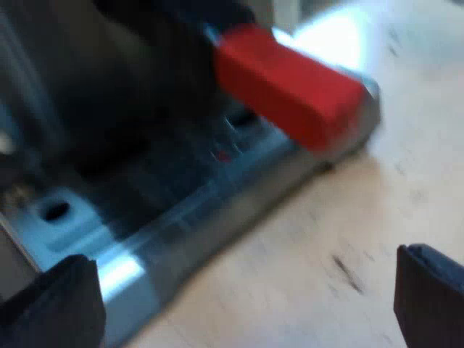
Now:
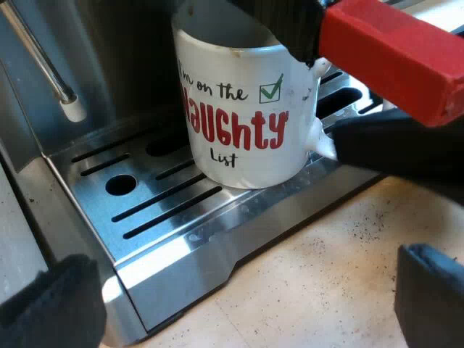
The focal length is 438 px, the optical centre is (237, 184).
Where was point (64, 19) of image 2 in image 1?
out of view
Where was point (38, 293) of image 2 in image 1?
on the gripper
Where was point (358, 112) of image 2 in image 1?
hidden
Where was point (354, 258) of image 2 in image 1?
[293, 256]
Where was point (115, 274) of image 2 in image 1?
hidden
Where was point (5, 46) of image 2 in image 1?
out of view
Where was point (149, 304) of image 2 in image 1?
hidden
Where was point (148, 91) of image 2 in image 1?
[81, 112]
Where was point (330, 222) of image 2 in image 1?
[269, 224]
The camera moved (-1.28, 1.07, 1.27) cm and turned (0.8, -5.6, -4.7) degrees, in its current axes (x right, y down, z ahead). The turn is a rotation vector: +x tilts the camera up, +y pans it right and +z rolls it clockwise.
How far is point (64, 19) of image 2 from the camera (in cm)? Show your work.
Same point in image 1: out of view, so can't triangulate
Estimated depth ~ 25.6 cm
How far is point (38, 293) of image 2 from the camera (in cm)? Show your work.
Same point in image 1: it moves with the camera, so can't triangulate
Estimated depth ~ 9.4 cm
